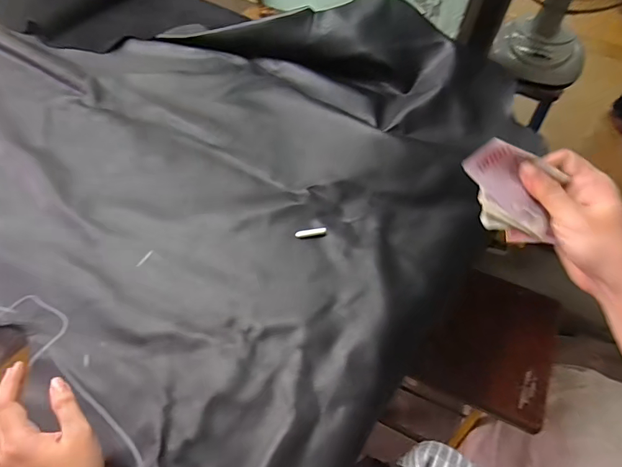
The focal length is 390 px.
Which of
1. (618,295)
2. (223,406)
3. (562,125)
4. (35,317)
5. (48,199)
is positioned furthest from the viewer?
(562,125)

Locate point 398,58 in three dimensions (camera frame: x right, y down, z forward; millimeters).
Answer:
(174, -347, 768)

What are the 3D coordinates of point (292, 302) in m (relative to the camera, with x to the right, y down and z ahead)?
(-0.026, 0.096, 0.537)

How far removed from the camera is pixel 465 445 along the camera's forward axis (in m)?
1.137

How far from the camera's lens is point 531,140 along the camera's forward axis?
682 millimetres

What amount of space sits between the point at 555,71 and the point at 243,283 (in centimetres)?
120.3

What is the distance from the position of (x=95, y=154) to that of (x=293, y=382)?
0.528 meters

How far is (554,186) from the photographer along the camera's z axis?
1.111ft

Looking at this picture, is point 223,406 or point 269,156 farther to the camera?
point 269,156

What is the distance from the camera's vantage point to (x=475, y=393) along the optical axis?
796 mm

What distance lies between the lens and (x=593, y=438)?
101.2 cm

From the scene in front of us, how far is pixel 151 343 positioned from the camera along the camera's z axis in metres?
0.497

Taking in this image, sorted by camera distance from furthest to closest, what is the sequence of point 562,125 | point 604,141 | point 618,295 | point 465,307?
point 562,125, point 604,141, point 465,307, point 618,295

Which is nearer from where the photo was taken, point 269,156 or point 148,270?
point 148,270

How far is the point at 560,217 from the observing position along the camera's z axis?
33.0 cm

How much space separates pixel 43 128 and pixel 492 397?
101.4cm

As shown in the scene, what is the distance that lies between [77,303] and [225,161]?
316mm

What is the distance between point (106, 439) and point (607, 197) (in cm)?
55.7

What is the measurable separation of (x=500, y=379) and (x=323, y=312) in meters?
0.504

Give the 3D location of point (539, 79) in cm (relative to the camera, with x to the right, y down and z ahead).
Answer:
(69.5, -47.0, 118.3)

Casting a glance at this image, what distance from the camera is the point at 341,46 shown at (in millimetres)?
780

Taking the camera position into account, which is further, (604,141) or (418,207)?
(604,141)

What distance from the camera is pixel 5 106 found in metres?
0.758
